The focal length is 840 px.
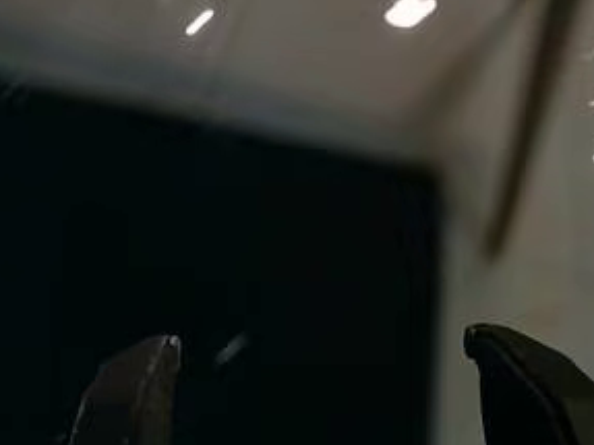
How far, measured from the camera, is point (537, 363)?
0.093 m

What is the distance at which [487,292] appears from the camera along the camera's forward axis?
1.093 metres

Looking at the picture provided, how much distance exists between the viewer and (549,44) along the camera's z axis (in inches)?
37.04

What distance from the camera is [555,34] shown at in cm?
93.1

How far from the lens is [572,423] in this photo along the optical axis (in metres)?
0.081
